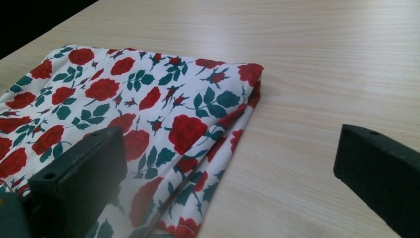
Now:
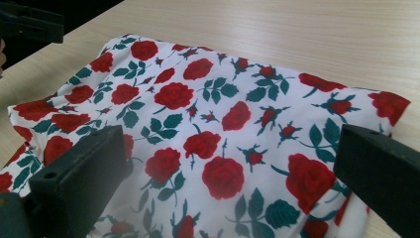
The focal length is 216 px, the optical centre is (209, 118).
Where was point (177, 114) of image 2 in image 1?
[105, 104]
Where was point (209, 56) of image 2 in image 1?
[132, 54]
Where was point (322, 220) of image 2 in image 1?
[193, 157]
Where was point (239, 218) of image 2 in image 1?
[139, 169]
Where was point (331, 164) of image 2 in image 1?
[204, 118]
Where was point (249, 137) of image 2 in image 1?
[156, 111]
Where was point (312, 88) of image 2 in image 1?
[202, 68]
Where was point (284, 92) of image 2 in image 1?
[184, 74]
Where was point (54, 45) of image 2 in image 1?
[1, 62]
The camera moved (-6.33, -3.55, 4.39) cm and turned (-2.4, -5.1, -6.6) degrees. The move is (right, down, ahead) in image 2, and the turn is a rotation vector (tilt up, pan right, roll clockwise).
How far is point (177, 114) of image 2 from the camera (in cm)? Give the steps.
Same point in image 1: (105, 104)
Lens distortion: small
With the camera's turn undone = (105, 104) rotated by (2.4, 5.1, 6.6) degrees = (130, 85)
Shift in x = 130 − 177 = -47 px
Pixels from centre = 130 − 209 = -79 px
Depth = (focal length × move right − pixels from centre × move ahead) / shift = (216 × (-6.33) − (-79) × 4.39) / (-47) = (-1367.28 − (-346.81)) / (-47) = -1020.47 / (-47) = 21.7 cm
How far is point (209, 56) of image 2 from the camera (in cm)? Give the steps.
Same point in image 1: (132, 54)
Lens distortion: small
With the camera's turn undone = (132, 54) rotated by (2.4, 5.1, 6.6) degrees = (160, 39)
Shift in x = 160 − 209 = -49 px
Pixels from centre = 160 − 209 = -49 px
Depth = (focal length × move right − pixels from centre × move ahead) / shift = (216 × (-6.33) − (-49) × 4.39) / (-49) = (-1367.28 − (-215.11)) / (-49) = -1152.17 / (-49) = 23.5 cm
